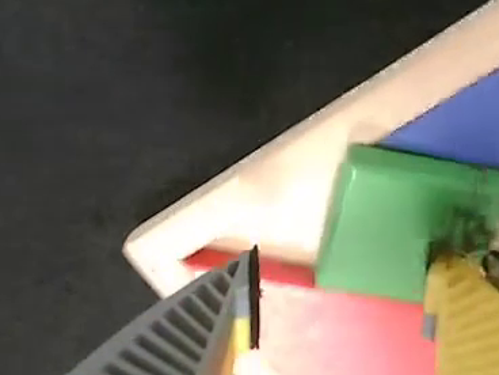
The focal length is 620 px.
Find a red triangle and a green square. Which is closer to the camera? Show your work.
Red triangle: at (346, 372), depth ≈ 14.9 cm
Green square: at (403, 216), depth ≈ 12.6 cm
Depths: 12.6 < 14.9
Closer to the camera: green square
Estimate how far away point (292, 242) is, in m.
0.137
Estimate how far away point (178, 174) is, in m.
0.135
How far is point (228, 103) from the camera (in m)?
0.128
